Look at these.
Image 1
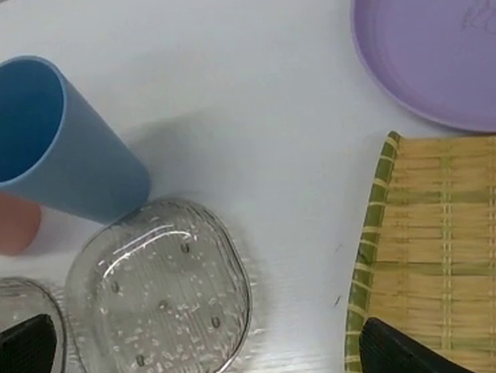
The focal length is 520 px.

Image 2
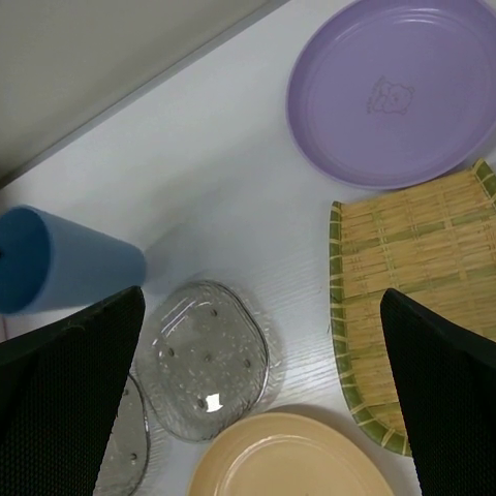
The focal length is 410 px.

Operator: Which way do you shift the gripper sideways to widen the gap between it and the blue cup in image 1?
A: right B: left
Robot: A
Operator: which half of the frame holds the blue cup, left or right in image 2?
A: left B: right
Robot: A
